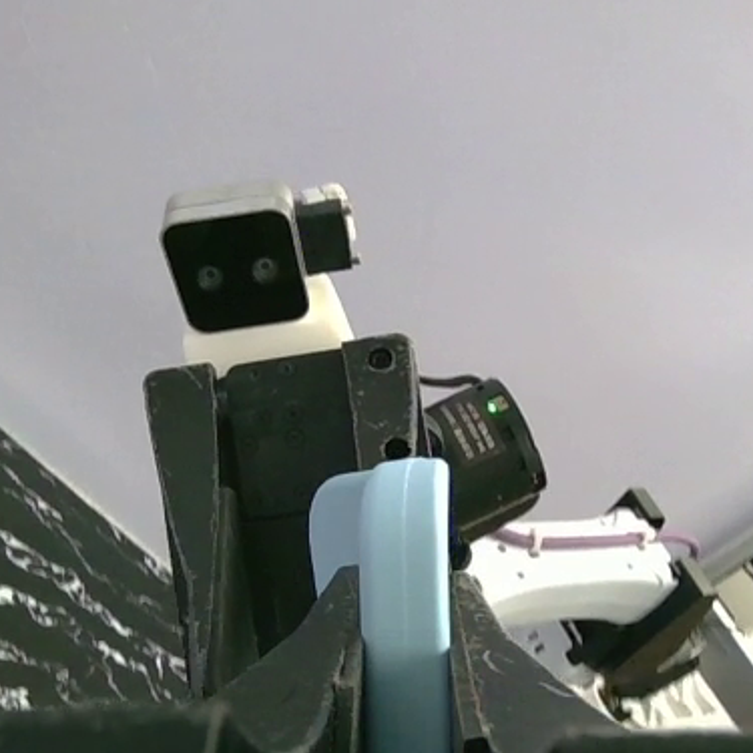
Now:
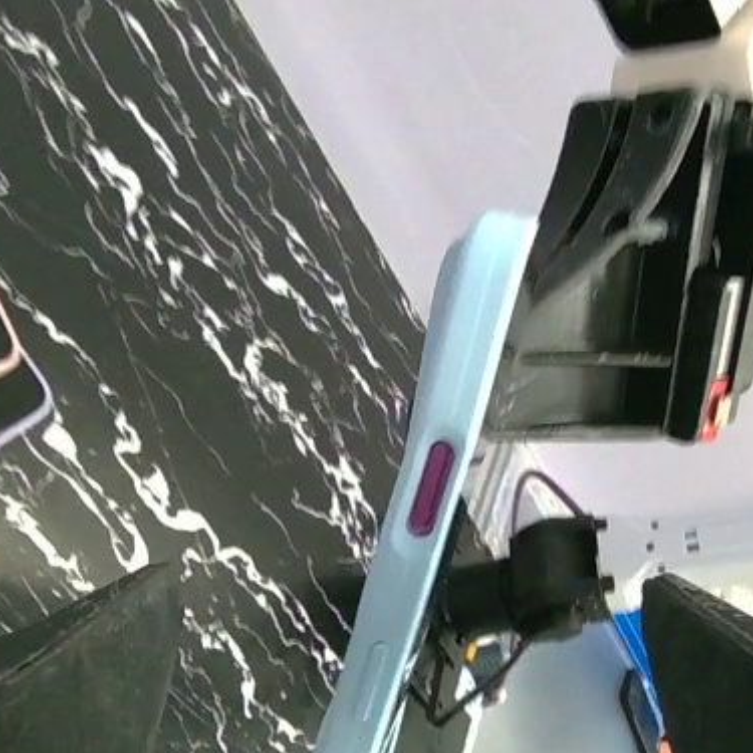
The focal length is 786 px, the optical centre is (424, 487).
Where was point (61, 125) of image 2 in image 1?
out of view
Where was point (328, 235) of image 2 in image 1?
[52, 531]
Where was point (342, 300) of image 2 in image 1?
[77, 584]
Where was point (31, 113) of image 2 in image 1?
out of view
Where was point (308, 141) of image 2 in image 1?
[14, 452]
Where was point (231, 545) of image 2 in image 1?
out of view
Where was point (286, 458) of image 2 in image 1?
out of view
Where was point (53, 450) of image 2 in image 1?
out of view
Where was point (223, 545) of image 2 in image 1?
out of view
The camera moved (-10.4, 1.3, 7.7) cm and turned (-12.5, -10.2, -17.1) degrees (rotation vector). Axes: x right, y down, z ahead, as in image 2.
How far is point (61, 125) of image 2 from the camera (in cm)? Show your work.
Match in image 1: out of view, so can't triangulate
Depth ≈ 45.1 cm
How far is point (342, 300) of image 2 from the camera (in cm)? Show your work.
Match in image 1: (77, 584)
Lens distortion: small
Without the rotation = (77, 584) rotated by (12.5, 10.2, 17.1) degrees = (242, 332)
Disparity in x = 242 - 342 = -100 px
Pixels from centre = 242 - 424 = -182 px
Depth = (focal length · move right - pixels from centre · move ahead) / disparity = (786 · (-10.4) - (-182) · 7.7) / (-100) = (-8174.4 - (-1401.4)) / (-100) = -6773 / (-100) = 67.7 cm
